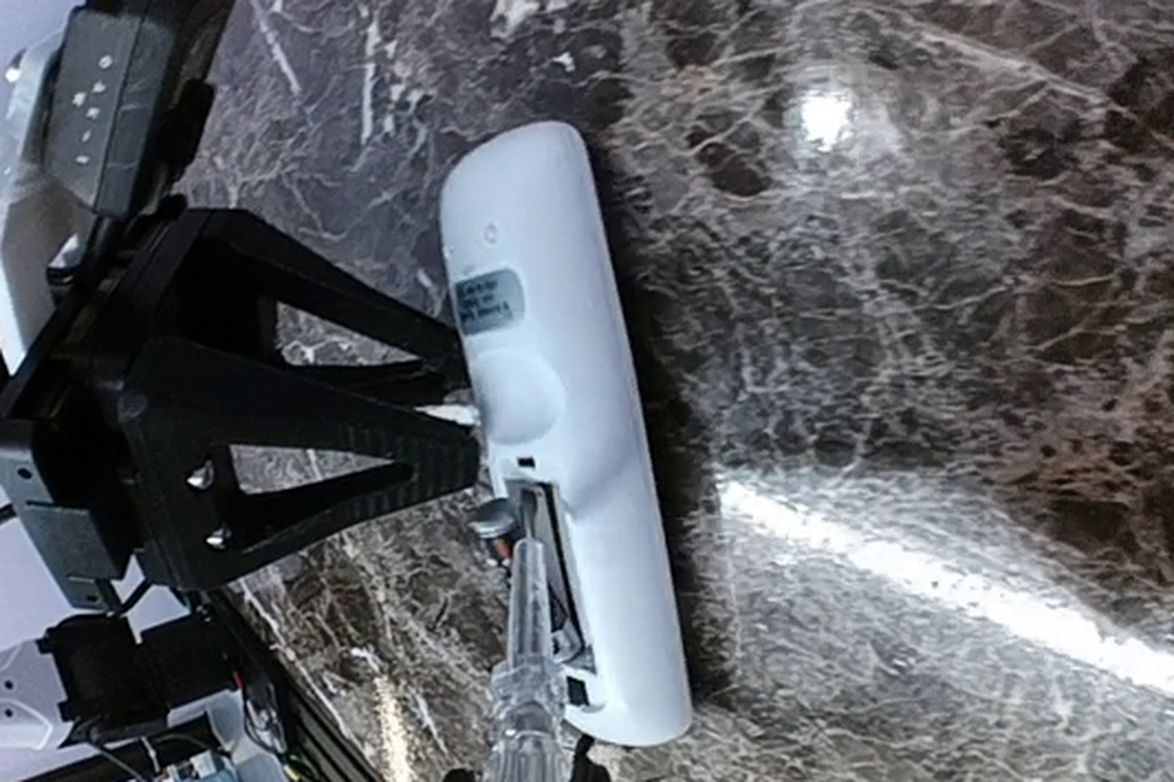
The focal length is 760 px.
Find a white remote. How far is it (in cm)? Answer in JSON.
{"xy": [540, 324], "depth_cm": 14.8}
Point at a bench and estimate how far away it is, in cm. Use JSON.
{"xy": [941, 324], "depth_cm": 10.7}
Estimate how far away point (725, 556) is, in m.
0.15
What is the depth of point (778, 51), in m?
0.12
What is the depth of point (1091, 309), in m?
0.09
